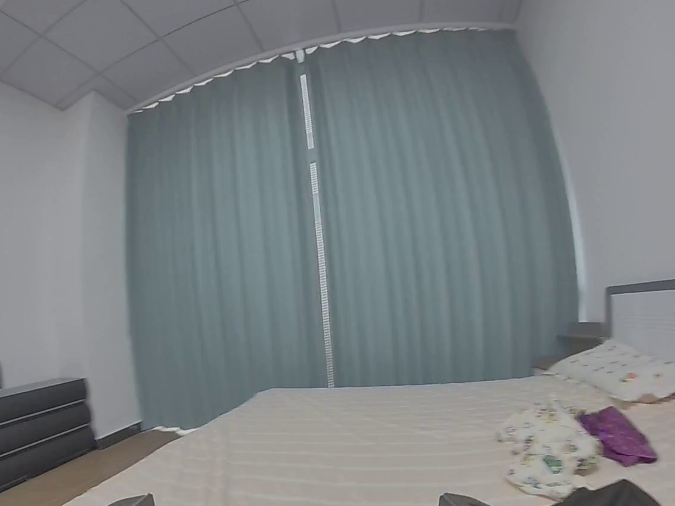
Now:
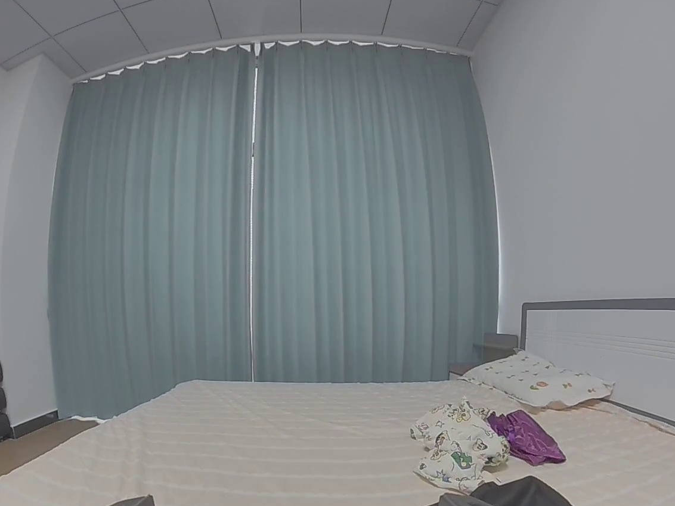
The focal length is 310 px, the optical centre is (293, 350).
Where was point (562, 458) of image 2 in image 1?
[655, 457]
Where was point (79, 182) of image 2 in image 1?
[146, 207]
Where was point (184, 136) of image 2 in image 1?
[242, 152]
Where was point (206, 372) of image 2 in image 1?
[284, 379]
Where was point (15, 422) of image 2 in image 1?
[99, 435]
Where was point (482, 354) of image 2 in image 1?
[567, 346]
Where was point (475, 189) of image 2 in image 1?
[542, 169]
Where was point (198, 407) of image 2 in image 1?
[279, 415]
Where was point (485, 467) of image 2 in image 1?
[577, 471]
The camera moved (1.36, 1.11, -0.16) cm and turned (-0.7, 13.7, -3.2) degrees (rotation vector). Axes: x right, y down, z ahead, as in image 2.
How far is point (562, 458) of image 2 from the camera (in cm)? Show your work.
Match in image 1: (655, 457)
Lens distortion: too large to triangulate
Depth: about 60.4 cm
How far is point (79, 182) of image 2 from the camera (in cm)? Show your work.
Match in image 1: (146, 207)
Lens distortion: too large to triangulate
Depth: about 191.1 cm
